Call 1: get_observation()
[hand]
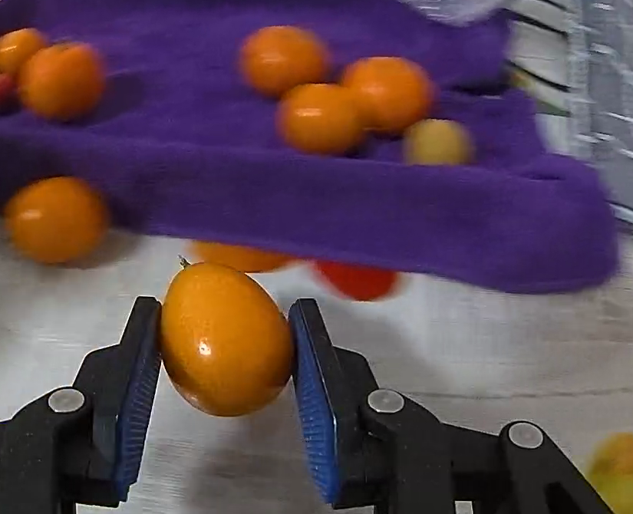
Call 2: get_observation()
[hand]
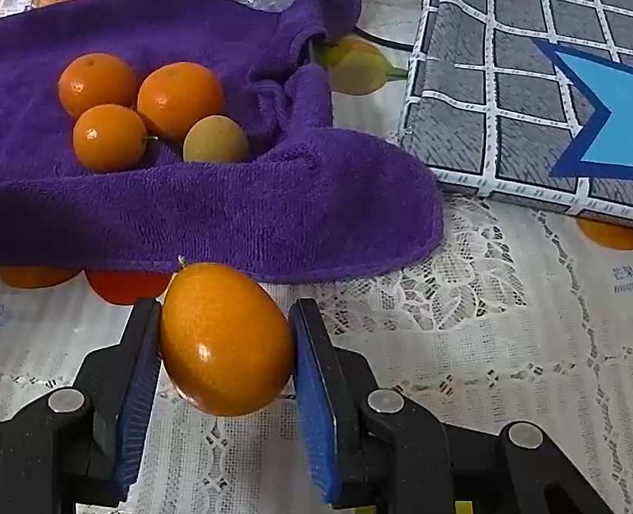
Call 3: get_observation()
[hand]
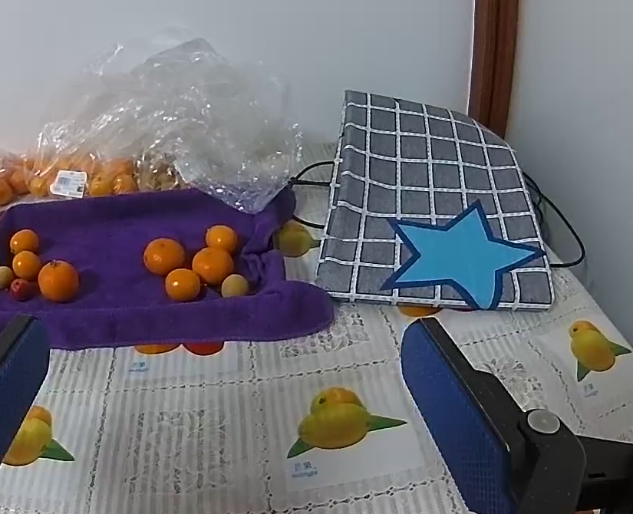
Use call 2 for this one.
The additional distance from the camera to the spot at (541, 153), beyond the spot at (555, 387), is 3 centimeters.
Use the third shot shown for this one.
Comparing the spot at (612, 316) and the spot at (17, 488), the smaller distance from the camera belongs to the spot at (17, 488).
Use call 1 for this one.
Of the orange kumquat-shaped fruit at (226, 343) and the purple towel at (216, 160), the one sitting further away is the purple towel.
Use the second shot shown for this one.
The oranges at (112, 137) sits 18 centimeters from the camera.
